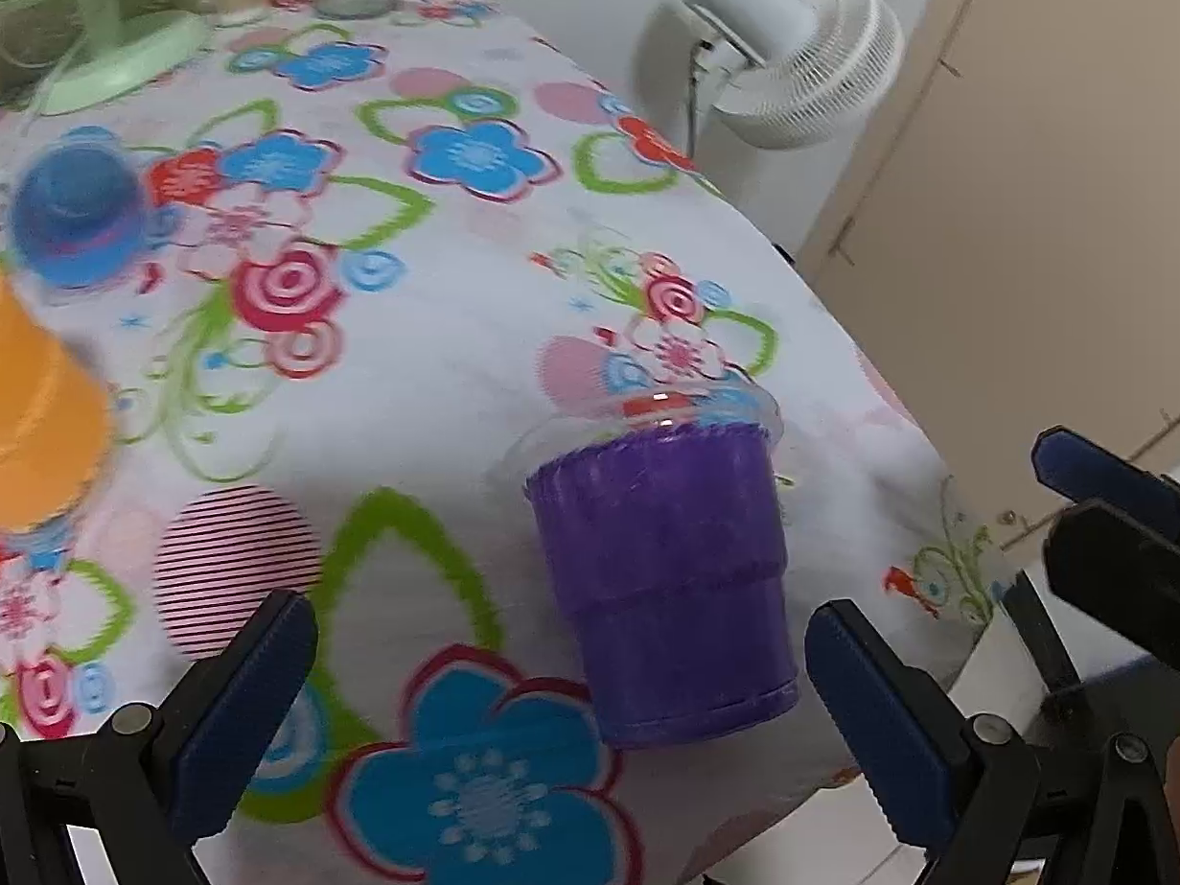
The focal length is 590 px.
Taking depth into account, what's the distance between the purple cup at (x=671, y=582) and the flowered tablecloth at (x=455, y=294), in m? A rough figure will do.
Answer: They're about 0.16 m apart.
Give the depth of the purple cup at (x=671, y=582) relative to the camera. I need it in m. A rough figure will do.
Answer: About 0.13 m.
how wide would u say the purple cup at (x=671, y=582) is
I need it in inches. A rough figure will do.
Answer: It's about 2 in across.
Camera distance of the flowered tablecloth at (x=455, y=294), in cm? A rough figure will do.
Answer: Its depth is about 24 cm.
